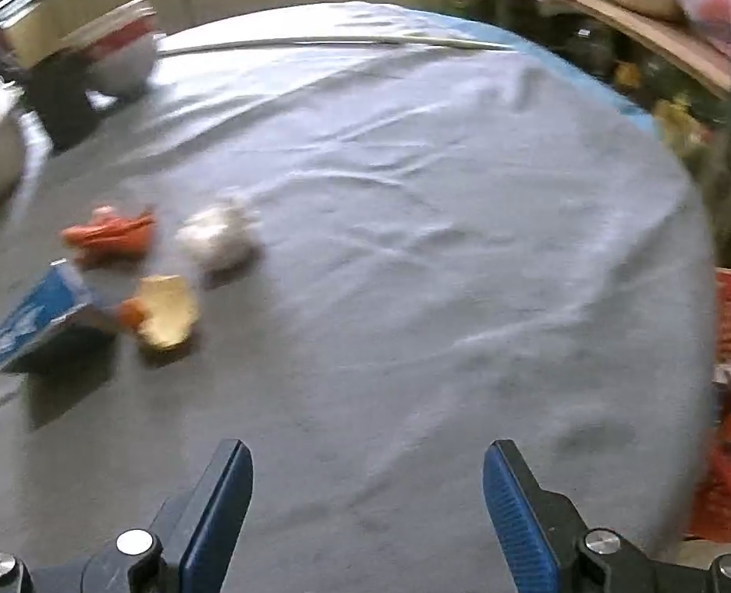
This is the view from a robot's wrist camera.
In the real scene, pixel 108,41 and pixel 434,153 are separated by 394 mm, point to point.
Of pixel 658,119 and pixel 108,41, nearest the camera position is pixel 108,41.
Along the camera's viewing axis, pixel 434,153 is 358 mm out.
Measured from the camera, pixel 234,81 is 485 mm away.
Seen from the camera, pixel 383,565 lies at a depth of 185 mm.
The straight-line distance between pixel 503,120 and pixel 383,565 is 353 mm.
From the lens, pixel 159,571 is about 69 mm away.
